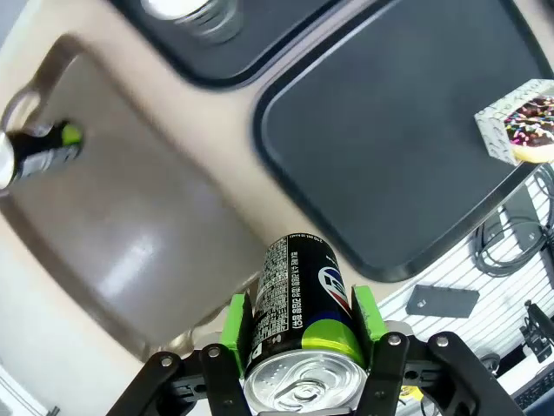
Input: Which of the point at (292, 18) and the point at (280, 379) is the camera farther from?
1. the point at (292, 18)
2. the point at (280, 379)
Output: 1
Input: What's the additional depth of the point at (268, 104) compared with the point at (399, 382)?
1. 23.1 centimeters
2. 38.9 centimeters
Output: 1
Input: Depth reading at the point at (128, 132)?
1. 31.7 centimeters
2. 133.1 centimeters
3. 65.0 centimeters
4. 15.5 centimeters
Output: 1
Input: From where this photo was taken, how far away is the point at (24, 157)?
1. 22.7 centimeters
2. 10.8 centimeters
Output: 1
